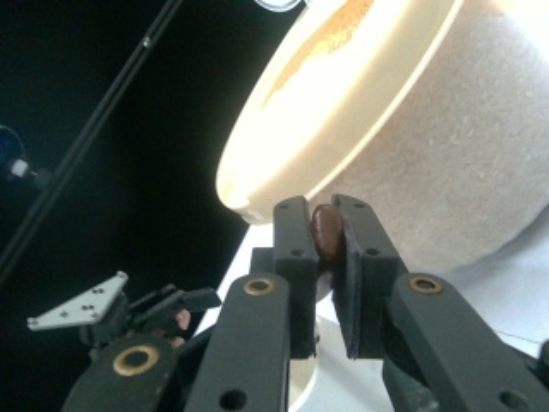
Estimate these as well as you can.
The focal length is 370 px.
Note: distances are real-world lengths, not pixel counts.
I'd like to know the distance between the point at (498, 55) and the point at (12, 129). Answer: About 121.5 cm, straight-line.
Can you tell me which is farther away, the point at (95, 344) or the point at (19, 387)? Answer: The point at (19, 387) is the more distant one.
Estimate the distance between the camera and the point at (12, 129). Answer: 104.4 cm or so.
